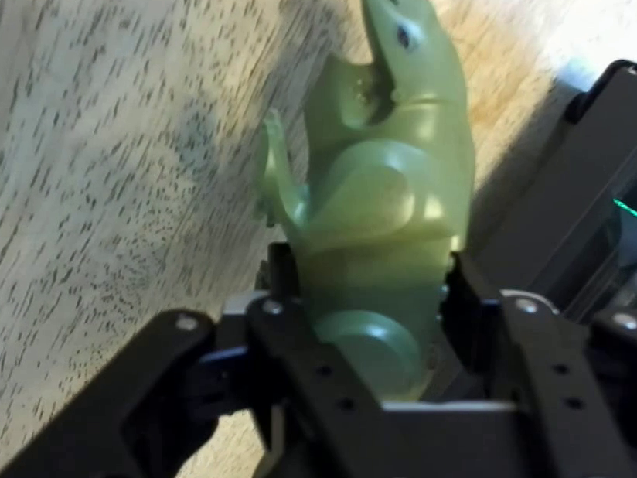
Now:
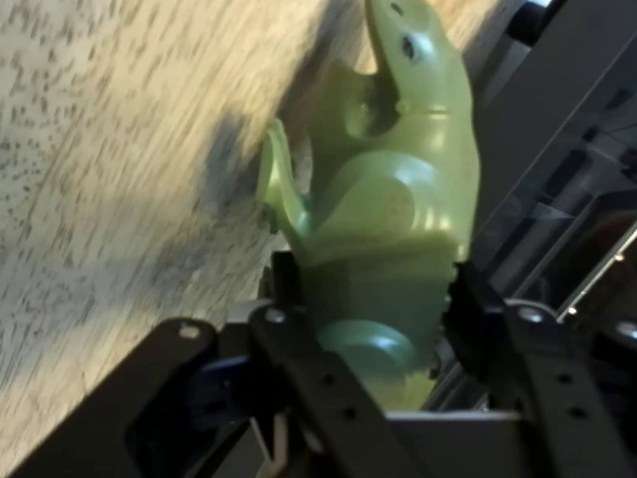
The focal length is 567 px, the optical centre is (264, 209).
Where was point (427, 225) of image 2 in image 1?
moved
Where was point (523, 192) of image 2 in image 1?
[568, 255]
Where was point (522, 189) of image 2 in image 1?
[567, 253]
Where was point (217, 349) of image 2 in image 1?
on the gripper
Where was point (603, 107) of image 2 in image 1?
[634, 182]
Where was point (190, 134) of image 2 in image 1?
hidden
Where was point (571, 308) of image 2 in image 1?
hidden
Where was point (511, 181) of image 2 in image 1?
[555, 246]
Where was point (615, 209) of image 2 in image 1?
out of view
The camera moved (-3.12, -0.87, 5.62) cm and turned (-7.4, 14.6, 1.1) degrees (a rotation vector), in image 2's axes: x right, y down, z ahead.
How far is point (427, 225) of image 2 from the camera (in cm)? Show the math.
Match in image 1: it moved, so can't triangulate
Depth ≈ 13.3 cm
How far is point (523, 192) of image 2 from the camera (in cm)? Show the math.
Match in image 1: (568, 255)
Lens distortion: small
Corrected for the turn = (568, 255) rotated by (7.4, -14.6, -1.1) degrees = (401, 176)
Parallax in x = 401 - 523 = -122 px
Pixels from centre = 401 - 264 = 137 px
Depth = (focal length * move right - pixels from centre * move ahead) / parallax = (567 * (-3.12) - 137 * 5.62) / (-122) = (-1769.04 - 769.94) / (-122) = -2538.98 / (-122) = 20.8 cm
